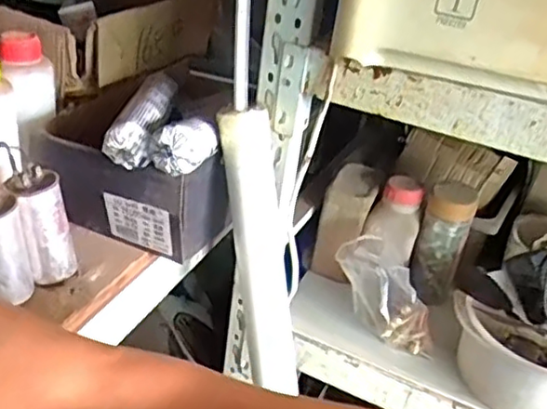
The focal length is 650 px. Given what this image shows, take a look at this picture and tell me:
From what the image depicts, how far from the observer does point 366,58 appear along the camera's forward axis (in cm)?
58.8

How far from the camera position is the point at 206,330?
1312 millimetres

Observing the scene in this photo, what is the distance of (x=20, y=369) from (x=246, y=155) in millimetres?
402

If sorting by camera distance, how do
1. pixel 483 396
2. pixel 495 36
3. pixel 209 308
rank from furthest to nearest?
pixel 209 308, pixel 483 396, pixel 495 36

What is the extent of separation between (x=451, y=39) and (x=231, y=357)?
1.672 ft

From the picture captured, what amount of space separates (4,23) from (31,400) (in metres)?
0.62

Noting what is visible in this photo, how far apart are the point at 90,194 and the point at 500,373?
484 mm

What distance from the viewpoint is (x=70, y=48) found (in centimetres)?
76.2

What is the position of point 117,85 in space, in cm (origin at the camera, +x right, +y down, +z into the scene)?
(-19.6, -15.0, 81.3)

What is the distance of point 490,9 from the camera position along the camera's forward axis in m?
0.53

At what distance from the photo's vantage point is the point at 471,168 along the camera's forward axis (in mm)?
899

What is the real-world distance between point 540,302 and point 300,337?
0.29m

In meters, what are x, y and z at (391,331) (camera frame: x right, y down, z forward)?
(0.142, 0.154, 0.791)

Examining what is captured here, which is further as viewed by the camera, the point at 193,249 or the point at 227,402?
the point at 193,249

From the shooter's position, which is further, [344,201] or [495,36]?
[344,201]

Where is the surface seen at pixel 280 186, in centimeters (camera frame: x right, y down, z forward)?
(0.7, -1.9, 70.4)

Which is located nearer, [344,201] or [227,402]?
[227,402]

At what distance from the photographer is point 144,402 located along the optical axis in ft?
1.01

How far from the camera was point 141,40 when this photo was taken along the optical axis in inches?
32.73

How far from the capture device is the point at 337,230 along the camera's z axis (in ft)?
2.85

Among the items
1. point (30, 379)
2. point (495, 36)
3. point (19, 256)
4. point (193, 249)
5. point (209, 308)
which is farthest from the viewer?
point (209, 308)

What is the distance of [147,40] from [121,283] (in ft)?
1.14

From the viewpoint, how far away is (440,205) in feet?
2.75
